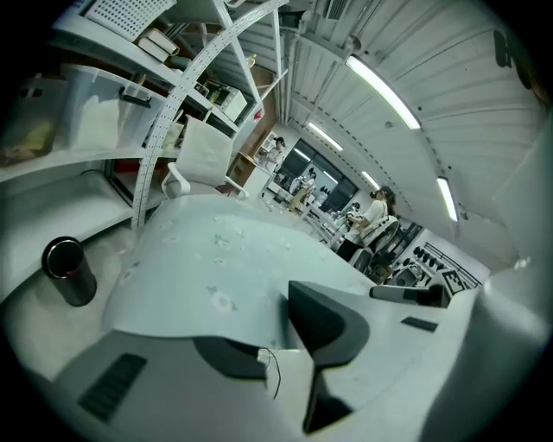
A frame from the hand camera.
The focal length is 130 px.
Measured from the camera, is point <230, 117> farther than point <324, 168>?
no
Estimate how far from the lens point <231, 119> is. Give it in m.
Close to 1.07 meters.
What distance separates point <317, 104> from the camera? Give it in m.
2.44 meters, roughly.
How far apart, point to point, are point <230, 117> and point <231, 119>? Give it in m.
Approximately 0.03 meters.
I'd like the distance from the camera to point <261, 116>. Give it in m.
Maybe 1.62 meters.
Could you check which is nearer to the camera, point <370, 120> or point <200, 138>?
It looks like point <200, 138> is nearer.
